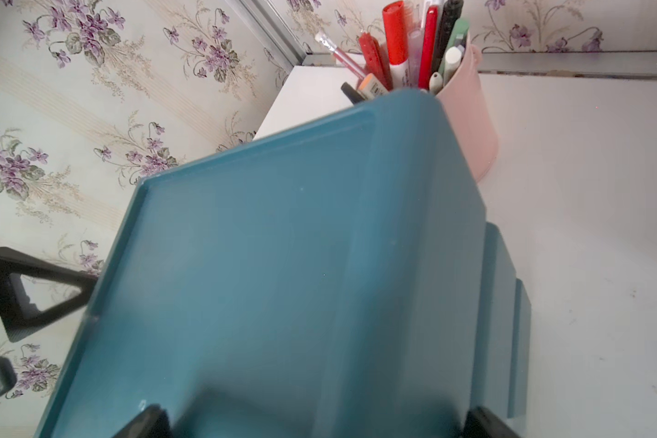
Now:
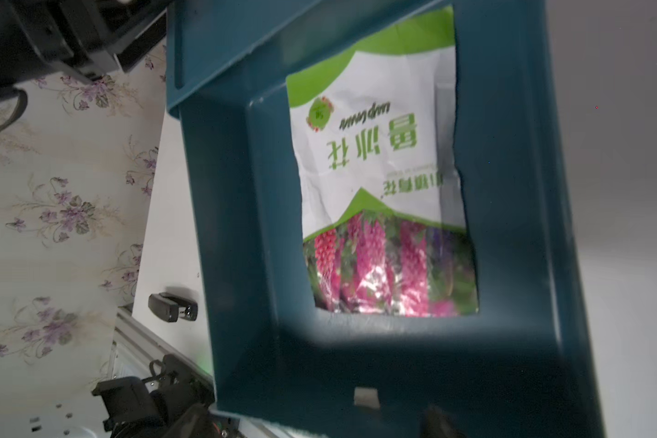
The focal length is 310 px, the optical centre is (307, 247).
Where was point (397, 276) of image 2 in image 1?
out of view
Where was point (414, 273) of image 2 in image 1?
out of view
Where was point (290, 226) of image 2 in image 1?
out of view
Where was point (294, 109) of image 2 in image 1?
out of view
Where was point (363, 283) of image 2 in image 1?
out of view
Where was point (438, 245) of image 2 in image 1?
out of view
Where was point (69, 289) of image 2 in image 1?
[61, 344]
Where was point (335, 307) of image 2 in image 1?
out of view
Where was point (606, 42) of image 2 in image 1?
out of view
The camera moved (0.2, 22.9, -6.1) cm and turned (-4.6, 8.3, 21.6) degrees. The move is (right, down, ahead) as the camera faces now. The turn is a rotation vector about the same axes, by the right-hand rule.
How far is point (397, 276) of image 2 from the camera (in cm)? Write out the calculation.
Same point in image 1: out of view, so can't triangulate
Estimated depth ~ 17.6 cm
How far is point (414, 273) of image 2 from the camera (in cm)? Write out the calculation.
Same point in image 1: out of view, so can't triangulate
Estimated depth ~ 17.0 cm
